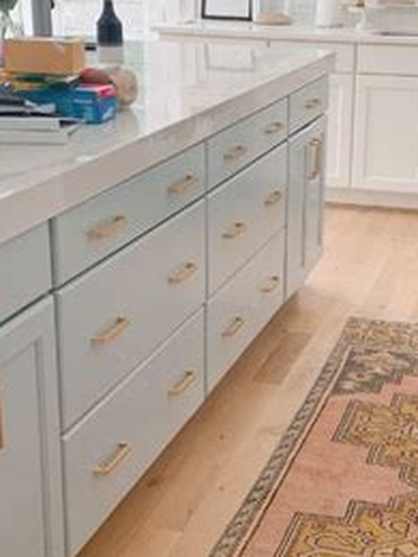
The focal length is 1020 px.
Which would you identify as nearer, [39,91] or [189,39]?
[39,91]

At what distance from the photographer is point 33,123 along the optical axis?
200 centimetres

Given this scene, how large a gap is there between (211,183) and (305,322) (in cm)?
114

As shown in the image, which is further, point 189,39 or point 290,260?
point 189,39

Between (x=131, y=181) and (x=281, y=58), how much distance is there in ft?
5.03

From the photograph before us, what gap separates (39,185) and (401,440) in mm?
1444

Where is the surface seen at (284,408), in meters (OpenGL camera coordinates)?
(0.22, -0.38, -2.96)

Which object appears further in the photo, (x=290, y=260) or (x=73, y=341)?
(x=290, y=260)

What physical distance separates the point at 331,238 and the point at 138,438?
2.47 m

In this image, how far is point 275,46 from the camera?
4.98 m

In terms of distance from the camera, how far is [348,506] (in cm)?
243

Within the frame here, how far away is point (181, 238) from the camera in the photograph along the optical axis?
2.44m

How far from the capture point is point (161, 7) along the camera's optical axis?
5.70m

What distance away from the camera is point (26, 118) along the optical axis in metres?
2.00

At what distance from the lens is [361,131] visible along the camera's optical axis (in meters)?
4.91

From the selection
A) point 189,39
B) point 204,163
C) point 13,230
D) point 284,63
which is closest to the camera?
point 13,230

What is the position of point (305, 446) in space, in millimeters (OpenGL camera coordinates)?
(259, -450, -2728)

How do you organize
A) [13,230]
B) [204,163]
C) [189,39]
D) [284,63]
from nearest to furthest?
[13,230] < [204,163] < [284,63] < [189,39]

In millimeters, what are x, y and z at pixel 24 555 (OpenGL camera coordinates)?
(-323, -488, -1833)

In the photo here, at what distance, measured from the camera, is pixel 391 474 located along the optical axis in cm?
258

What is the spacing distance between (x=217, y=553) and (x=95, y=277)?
714 millimetres

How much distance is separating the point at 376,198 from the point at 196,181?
8.95ft

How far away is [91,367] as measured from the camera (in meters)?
2.02
